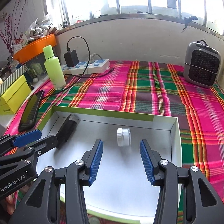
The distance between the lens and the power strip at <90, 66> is 33.8 centimetres.
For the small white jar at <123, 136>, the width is 1.9 centimetres.
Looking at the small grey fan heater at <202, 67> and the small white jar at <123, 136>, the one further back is the small grey fan heater.
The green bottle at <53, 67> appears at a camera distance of 25.2 centimetres.
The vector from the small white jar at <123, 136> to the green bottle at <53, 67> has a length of 29.1 centimetres.
